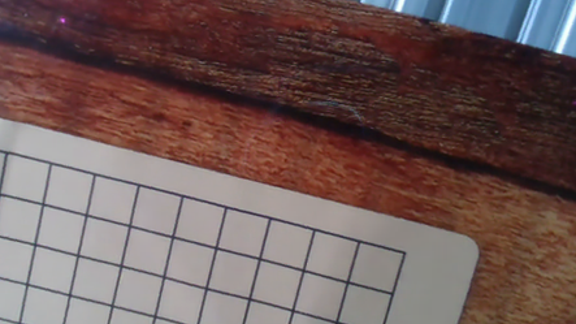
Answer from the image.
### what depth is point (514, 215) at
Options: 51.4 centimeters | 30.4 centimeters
30.4 centimeters

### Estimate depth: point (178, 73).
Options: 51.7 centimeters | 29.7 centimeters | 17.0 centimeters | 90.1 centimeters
29.7 centimeters

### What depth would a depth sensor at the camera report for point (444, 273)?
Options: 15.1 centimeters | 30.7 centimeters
30.7 centimeters

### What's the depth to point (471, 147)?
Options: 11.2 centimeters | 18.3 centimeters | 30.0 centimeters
30.0 centimeters

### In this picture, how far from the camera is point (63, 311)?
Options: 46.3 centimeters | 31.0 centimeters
31.0 centimeters

